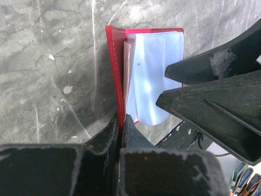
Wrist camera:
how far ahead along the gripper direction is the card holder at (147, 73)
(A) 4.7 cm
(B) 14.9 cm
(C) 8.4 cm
A
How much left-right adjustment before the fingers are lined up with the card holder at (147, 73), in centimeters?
1.7 cm to the right
